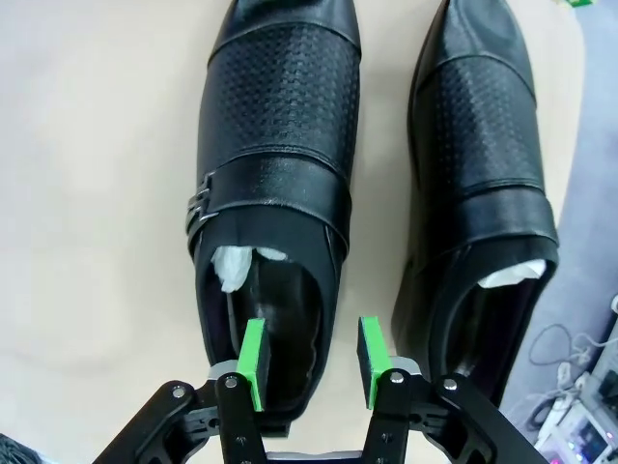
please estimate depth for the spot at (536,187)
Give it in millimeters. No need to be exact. 144
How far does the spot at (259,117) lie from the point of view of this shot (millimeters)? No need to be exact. 145
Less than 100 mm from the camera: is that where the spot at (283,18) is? no
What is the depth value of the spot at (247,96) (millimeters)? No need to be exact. 150
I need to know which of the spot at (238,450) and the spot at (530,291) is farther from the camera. spot at (530,291)
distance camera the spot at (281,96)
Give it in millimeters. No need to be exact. 145
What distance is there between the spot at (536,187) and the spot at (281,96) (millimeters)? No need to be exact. 128
